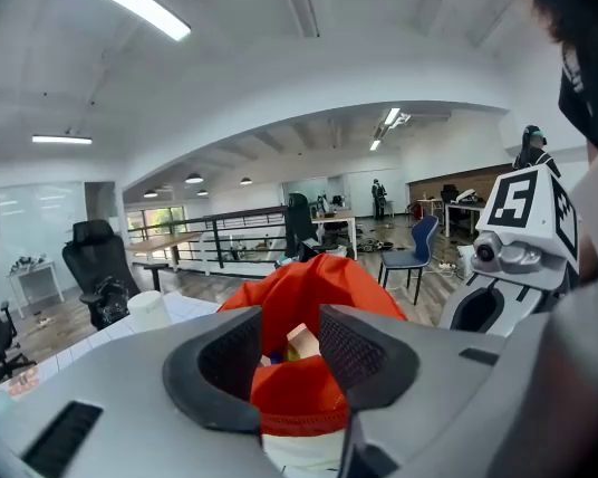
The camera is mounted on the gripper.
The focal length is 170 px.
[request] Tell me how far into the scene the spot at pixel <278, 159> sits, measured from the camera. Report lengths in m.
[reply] roughly 4.84m
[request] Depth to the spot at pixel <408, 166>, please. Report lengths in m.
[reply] roughly 4.78m
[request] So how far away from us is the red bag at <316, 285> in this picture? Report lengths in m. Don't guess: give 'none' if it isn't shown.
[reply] roughly 0.21m
